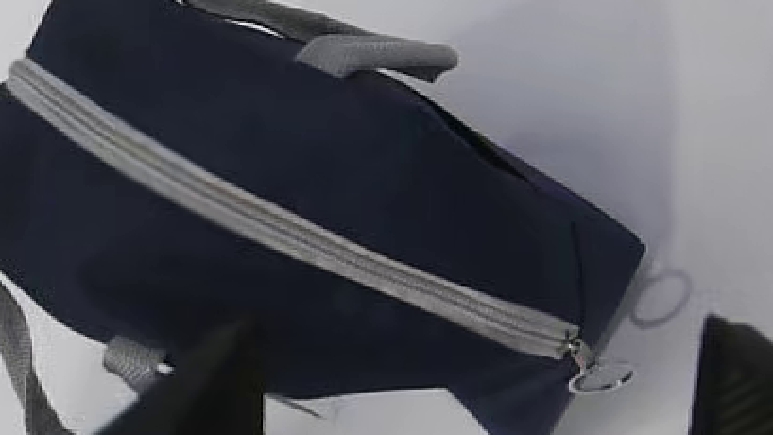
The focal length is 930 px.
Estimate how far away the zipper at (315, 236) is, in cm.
36.8
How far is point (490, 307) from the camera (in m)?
0.325
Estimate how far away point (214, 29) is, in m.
0.334
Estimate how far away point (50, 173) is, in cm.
33.5
